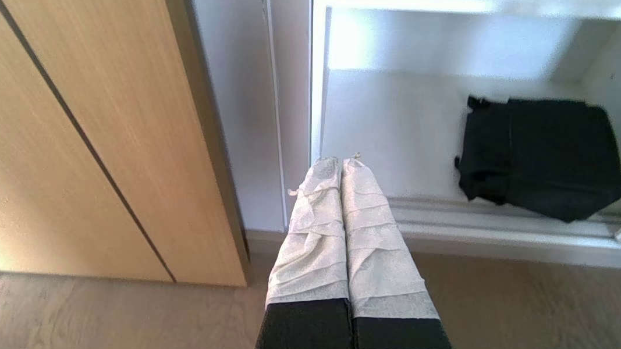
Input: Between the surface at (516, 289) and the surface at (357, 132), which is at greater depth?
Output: The more distant is the surface at (357, 132).
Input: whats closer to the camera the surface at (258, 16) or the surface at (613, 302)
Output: The surface at (258, 16) is nearer the lens.
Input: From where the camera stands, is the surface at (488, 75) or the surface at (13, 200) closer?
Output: The surface at (13, 200) is closer to the camera.
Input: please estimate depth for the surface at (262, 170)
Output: Estimated at 64.9 centimeters.
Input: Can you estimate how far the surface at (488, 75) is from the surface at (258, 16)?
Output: ~89.9 centimeters
